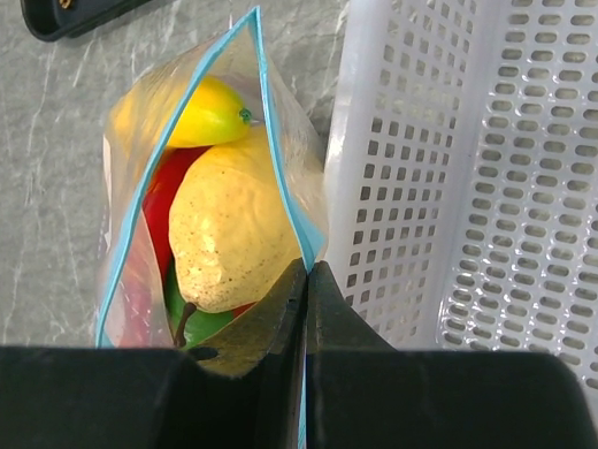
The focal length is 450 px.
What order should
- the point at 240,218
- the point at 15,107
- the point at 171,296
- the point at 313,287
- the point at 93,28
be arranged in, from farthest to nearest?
the point at 15,107 → the point at 93,28 → the point at 171,296 → the point at 240,218 → the point at 313,287

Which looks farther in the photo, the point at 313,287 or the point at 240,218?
the point at 240,218

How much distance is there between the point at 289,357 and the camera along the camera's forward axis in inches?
3.25

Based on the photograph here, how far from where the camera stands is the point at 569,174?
235 millimetres

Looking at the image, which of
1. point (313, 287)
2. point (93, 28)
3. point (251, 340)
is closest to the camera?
point (251, 340)

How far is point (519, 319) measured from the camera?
10.06 inches

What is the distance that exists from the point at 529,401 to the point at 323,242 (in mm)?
160

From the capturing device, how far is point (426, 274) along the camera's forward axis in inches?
10.52

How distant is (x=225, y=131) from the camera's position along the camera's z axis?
0.19 metres

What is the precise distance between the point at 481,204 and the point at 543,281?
55 mm

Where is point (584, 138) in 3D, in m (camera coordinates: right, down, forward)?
(0.152, -0.046, 0.230)

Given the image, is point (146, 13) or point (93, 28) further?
point (93, 28)

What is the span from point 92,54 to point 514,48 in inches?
14.52

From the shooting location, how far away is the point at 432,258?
0.27 m

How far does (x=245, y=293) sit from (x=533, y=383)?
0.17 m

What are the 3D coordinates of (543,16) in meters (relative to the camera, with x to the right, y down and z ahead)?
(0.133, -0.113, 0.235)

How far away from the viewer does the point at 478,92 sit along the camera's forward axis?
10.03 inches

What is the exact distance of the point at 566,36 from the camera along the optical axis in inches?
9.05

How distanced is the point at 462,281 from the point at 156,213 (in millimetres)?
181

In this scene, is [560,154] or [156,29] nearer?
[560,154]

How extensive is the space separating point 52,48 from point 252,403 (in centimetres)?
51.2

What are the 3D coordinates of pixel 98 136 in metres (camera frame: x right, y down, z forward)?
(-0.189, -0.083, 0.434)

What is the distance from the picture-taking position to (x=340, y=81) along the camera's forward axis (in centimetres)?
19.2
